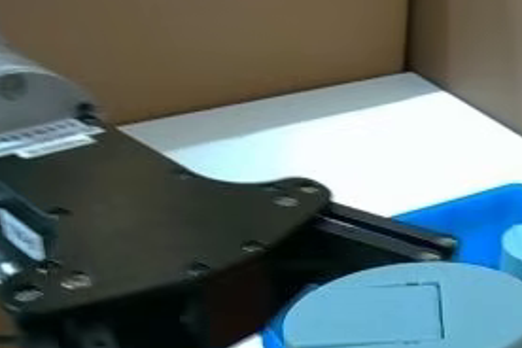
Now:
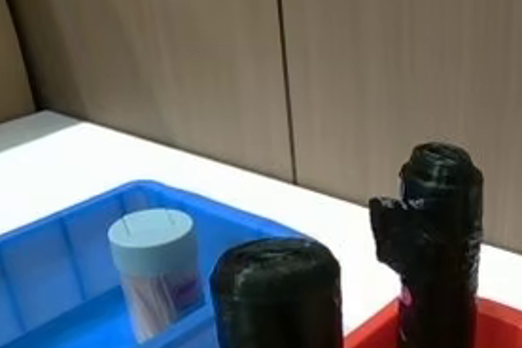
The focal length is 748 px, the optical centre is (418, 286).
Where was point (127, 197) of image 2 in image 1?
[507, 198]
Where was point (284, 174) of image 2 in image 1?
out of view
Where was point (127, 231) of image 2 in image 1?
[519, 243]
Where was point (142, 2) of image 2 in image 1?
out of view
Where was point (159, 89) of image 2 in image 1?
out of view
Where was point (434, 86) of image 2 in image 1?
out of view
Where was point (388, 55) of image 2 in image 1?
out of view
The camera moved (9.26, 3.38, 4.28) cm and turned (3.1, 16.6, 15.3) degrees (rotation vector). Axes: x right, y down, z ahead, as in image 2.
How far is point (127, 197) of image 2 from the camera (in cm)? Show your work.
Match in image 1: (507, 198)
Lens distortion: small
Without the rotation = (507, 198) rotated by (-3.1, -16.6, -15.3) degrees = (270, 246)
Parallax in x = 270 - 127 = 143 px
Pixels from centre = 270 - 418 = -148 px
Depth = (focal length * move right - pixels from centre * move ahead) / parallax = (748 * 9.26 - (-148) * 4.28) / 143 = (6926.48 - (-633.44)) / 143 = 7559.92 / 143 = 52.9 cm
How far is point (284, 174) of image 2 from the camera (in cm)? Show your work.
Match in image 1: out of view, so can't triangulate
Depth by eye ≈ 70.2 cm
